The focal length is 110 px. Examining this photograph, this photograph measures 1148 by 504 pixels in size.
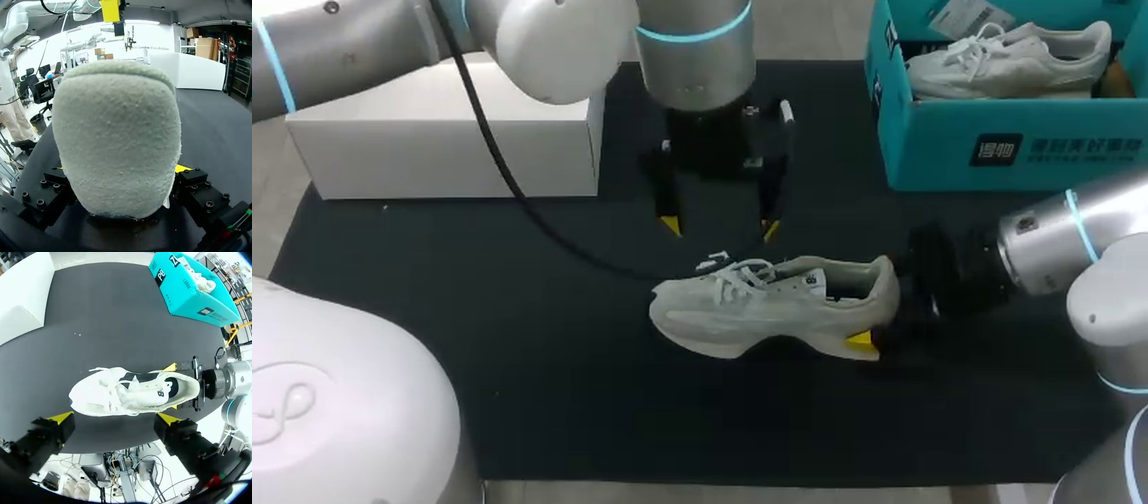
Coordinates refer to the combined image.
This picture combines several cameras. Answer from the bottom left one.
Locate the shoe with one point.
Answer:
(126,390)

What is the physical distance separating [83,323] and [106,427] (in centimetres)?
29.4

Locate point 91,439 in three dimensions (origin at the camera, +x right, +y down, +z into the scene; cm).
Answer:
(-9.4, 17.9, 27.1)

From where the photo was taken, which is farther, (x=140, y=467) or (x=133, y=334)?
(x=140, y=467)

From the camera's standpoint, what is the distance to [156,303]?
0.303 meters

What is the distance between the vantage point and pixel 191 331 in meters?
0.334

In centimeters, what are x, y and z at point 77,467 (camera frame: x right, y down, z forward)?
(-57.6, 116.8, 96.8)

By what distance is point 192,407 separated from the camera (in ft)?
1.119

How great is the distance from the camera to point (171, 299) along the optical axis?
276mm

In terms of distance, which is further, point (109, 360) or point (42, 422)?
point (109, 360)

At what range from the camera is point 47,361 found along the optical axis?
0.241 meters

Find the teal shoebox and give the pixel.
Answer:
(189, 288)

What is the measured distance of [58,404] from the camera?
25.0 cm

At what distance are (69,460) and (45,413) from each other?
1.262 m

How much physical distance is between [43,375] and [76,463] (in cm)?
136.9

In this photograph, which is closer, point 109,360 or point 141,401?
point 141,401

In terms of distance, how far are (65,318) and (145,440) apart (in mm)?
437

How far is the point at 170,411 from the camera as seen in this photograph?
1.043ft

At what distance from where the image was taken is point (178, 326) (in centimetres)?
32.1
